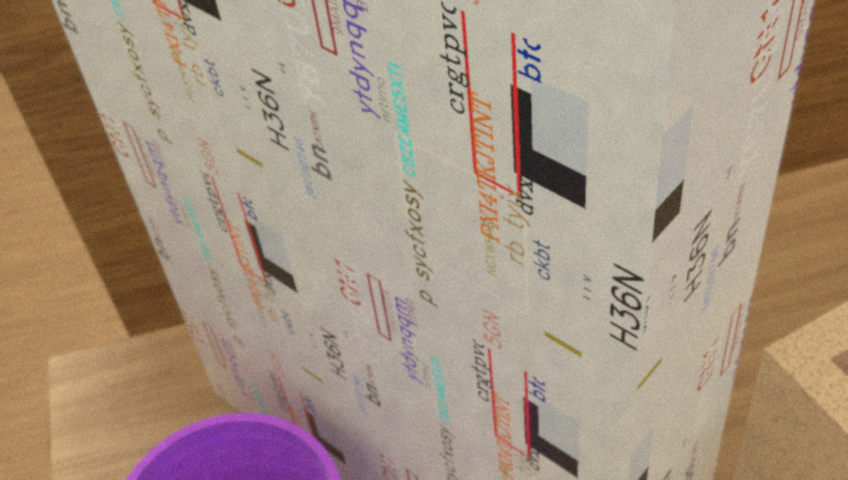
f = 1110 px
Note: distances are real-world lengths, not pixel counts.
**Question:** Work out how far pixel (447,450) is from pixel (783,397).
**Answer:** About 0.097 m

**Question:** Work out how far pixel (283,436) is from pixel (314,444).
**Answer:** About 0.015 m

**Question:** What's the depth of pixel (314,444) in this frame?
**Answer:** About 0.353 m

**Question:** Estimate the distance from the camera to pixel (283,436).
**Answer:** About 0.362 m

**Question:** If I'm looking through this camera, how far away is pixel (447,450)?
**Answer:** About 0.327 m

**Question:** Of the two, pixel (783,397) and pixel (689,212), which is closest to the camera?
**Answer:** Pixel (689,212)

